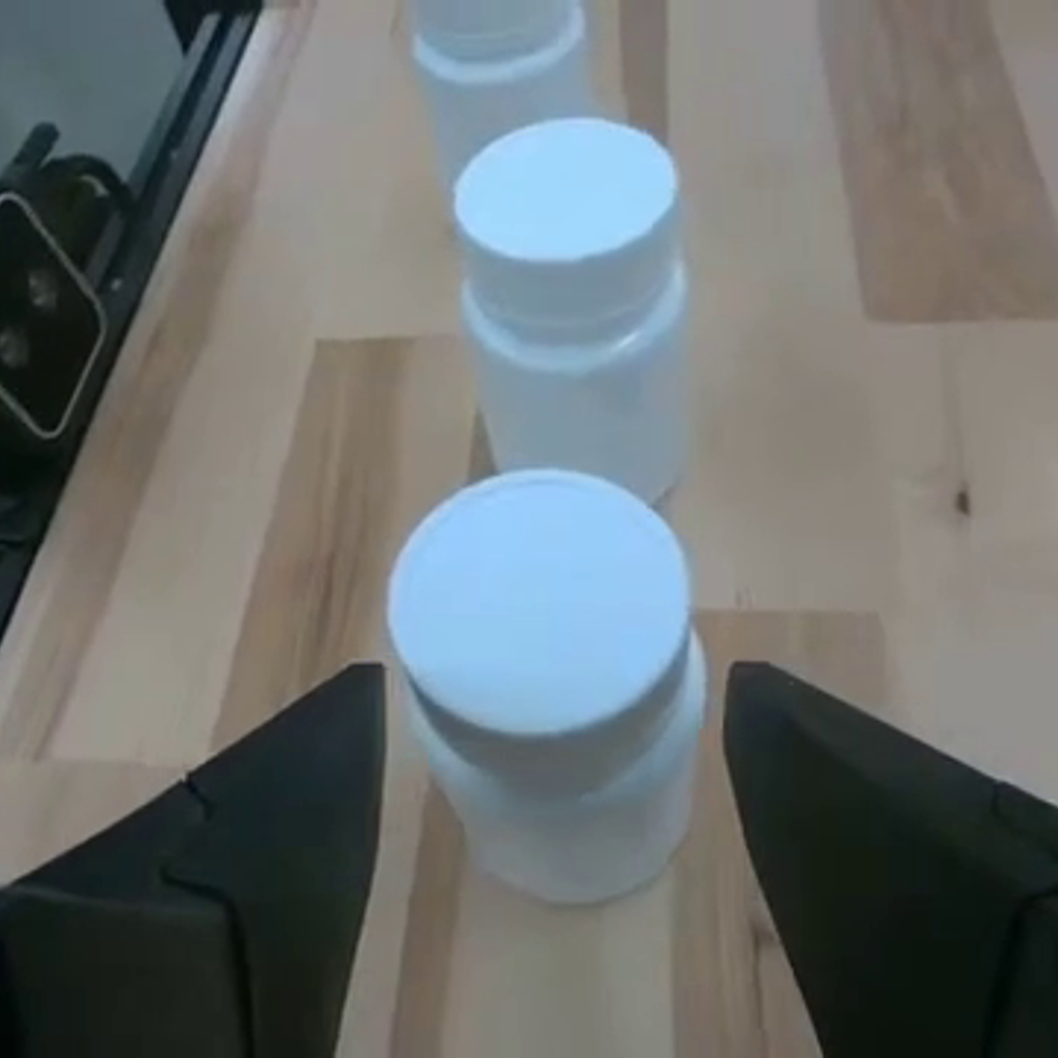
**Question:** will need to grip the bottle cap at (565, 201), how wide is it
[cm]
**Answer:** 3.3 cm

